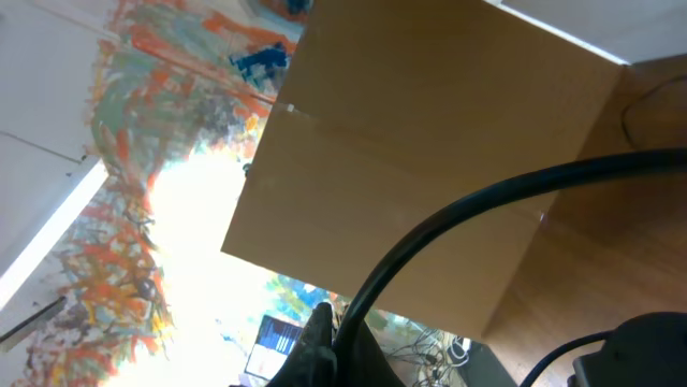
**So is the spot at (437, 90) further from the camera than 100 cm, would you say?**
nope

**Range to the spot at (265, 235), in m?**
0.879 m

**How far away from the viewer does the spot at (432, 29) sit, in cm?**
80.4 cm

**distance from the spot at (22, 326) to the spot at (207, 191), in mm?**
1563 mm

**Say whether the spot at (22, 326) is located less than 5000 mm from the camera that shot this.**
yep

